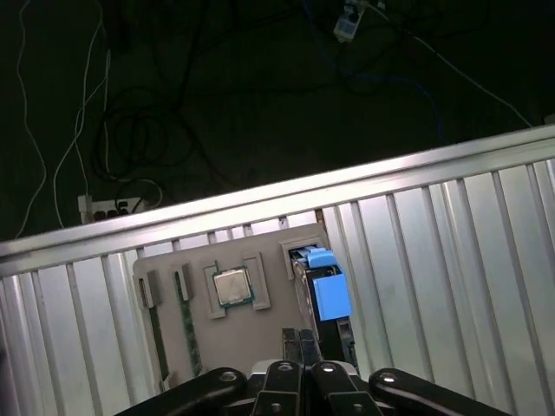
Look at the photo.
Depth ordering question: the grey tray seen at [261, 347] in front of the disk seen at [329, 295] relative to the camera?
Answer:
no
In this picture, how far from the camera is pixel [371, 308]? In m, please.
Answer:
0.370 m
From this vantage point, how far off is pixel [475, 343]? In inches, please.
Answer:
14.5 in
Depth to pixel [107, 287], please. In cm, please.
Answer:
37.0 cm
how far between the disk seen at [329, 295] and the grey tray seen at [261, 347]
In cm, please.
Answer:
18.0 cm
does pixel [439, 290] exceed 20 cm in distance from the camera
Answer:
yes
